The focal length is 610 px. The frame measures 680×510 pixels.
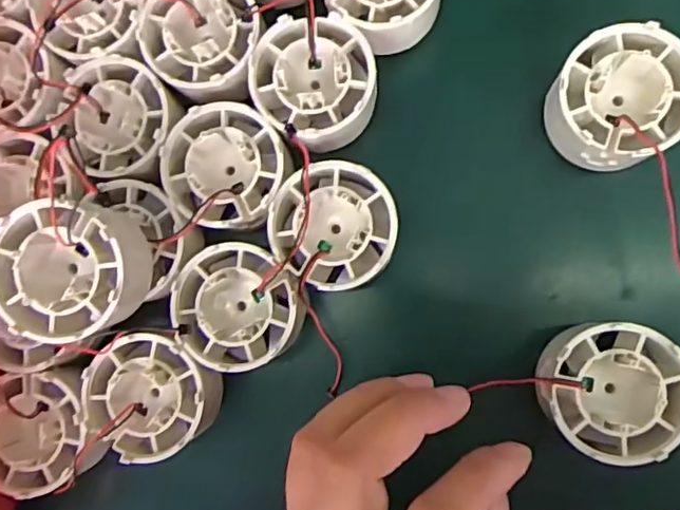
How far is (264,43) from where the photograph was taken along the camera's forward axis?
0.849ft

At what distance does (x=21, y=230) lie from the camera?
0.228m

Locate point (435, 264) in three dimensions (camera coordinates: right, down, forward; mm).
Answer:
(47, 5, 303)

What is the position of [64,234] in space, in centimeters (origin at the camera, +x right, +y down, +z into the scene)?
(-10.0, -0.7, 22.0)

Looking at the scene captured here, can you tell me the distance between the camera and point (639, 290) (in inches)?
11.54

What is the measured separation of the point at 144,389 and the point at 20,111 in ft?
0.447

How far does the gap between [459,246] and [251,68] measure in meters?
0.131

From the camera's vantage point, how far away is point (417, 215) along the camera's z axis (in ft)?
0.998

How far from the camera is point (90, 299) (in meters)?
0.225

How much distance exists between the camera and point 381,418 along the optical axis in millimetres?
178

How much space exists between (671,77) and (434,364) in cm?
15.8

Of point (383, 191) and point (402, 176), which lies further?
point (402, 176)

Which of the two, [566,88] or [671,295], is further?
[671,295]

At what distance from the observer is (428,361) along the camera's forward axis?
0.984 ft

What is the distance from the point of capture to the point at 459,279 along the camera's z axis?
30.3cm

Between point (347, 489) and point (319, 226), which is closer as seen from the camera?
point (347, 489)

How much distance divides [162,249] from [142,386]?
62mm

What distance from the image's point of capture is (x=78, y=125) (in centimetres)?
26.7

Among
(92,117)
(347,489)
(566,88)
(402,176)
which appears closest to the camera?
(347,489)

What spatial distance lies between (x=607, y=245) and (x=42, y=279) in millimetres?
252

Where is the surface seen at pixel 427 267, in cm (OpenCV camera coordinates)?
(4.3, 0.6, 30.2)

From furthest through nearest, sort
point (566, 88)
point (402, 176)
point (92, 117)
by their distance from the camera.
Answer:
1. point (402, 176)
2. point (92, 117)
3. point (566, 88)

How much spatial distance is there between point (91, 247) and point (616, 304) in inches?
9.29
